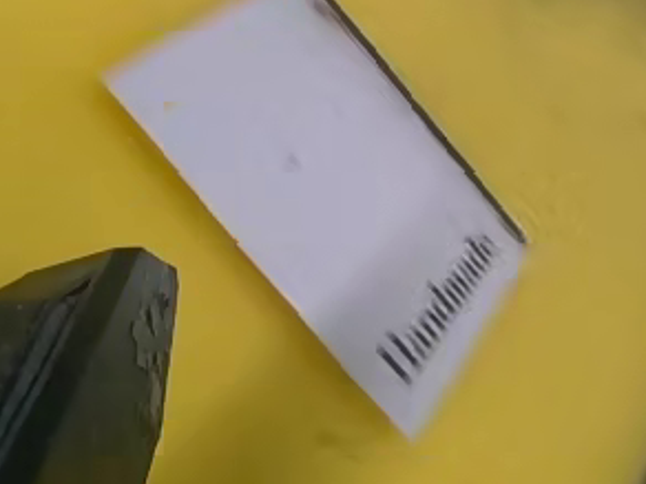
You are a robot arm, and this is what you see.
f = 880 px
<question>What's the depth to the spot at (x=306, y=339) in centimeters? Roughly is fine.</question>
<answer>16</answer>
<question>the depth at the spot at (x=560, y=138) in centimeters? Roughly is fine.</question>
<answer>25</answer>
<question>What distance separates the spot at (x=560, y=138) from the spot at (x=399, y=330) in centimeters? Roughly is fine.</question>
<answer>11</answer>
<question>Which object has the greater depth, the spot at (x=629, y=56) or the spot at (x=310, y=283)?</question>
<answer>spot at (x=629, y=56)</answer>
